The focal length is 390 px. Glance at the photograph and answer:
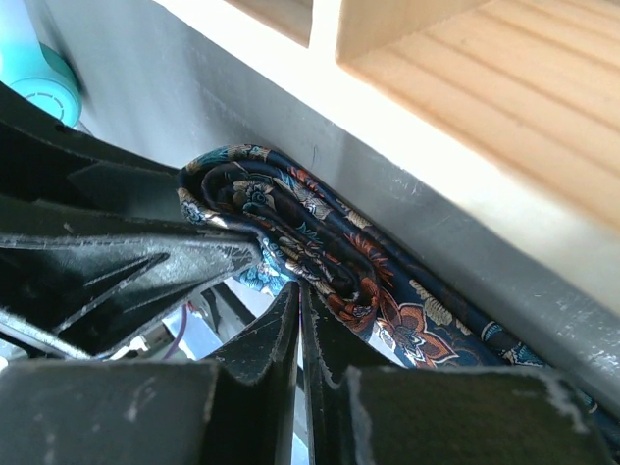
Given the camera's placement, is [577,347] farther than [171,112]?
No

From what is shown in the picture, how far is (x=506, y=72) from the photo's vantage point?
0.040 metres

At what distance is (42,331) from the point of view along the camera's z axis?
0.135m

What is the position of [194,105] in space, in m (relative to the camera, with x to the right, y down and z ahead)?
(-0.057, -0.062, 0.189)

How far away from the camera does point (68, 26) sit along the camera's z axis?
283 millimetres

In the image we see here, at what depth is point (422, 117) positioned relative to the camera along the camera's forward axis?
0.034 meters

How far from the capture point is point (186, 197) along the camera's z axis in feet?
0.473

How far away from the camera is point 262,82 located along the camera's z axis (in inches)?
5.37

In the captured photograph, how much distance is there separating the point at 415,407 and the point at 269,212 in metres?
0.124

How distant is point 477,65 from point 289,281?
0.107m

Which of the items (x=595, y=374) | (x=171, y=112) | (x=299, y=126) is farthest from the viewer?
(x=171, y=112)

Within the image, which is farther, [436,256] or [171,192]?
[171,192]

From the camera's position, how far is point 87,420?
0.030m

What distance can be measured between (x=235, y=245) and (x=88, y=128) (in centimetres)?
38.3

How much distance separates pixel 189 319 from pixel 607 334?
20.33 inches

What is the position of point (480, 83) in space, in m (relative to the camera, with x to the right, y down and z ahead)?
(0.017, -0.015, 0.038)

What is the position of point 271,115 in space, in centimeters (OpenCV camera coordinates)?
(-1.4, -4.3, 14.3)

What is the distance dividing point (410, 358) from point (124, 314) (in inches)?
4.37

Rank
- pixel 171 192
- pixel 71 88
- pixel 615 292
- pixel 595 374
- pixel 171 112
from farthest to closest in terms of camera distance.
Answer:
pixel 71 88
pixel 171 112
pixel 171 192
pixel 595 374
pixel 615 292

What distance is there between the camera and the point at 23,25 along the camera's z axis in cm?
29.2

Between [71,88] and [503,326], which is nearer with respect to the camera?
[503,326]

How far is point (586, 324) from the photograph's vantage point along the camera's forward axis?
0.291 feet

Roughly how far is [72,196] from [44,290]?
1.55 inches
